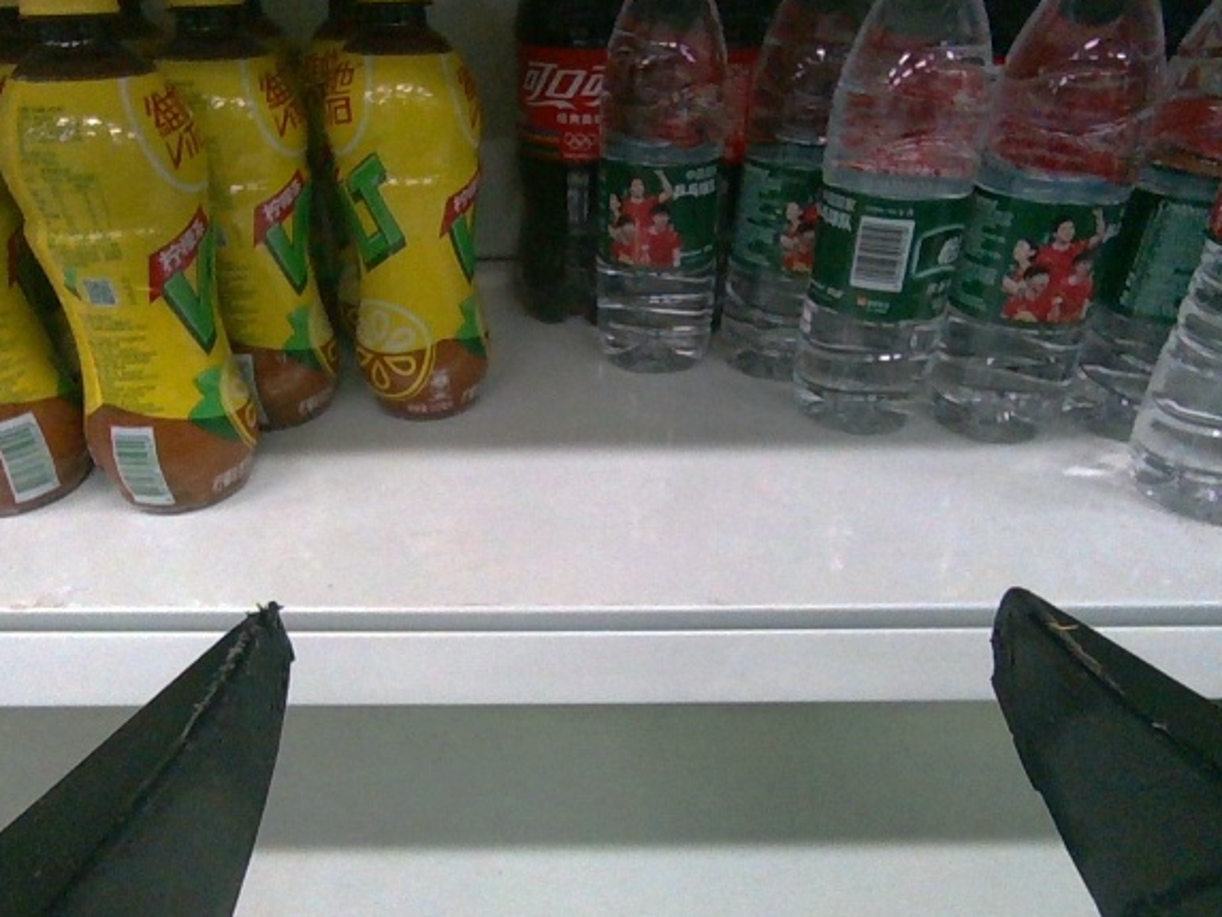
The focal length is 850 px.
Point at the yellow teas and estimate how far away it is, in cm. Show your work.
Pixel: (137, 242)
Edges: (37, 256), (210, 202)
Size in the image = √((210 − 37)² + (256 − 202)²) = 181 px
True size ≈ 6.2 cm
Depth = focal length × true size / size in the image = 850 × 6.2 / 181 = 29.1 cm
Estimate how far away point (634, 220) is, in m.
0.429
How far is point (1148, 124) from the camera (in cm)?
33.4
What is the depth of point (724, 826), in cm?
50.9
